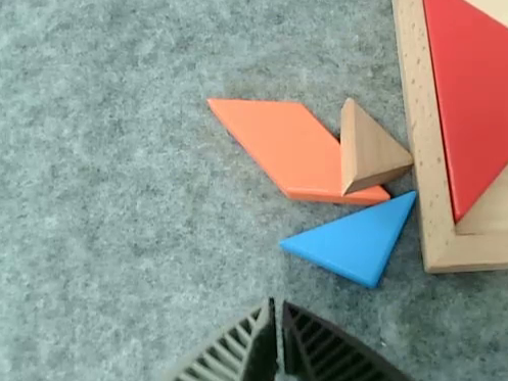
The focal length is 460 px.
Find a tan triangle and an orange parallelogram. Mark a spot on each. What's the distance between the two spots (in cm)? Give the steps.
Tan triangle: at (368, 151), depth ≈ 14.9 cm
Orange parallelogram: at (289, 147), depth ≈ 15.9 cm
Gap across the image ≈ 2.6 cm
Depth gap = 15.9 − 14.9 = 1.0 cm
Total distance = √(gap across the image² + depth gap²) = √(2.6² + 1.0²) = 2.8 cm
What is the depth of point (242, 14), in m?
0.186
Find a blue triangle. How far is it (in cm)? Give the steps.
Position in the image: (355, 240)
Edges: (346, 216), (373, 287)
Size in the image = √((373 − 346)² + (287 − 216)²) = 76 px
Real size ≈ 2.5 cm
Depth = focal length × real size ÷ size in the image = 460 × 2.5 ÷ 76 = 15.1 cm
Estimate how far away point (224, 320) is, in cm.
15.5
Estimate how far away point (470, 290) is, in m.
0.150
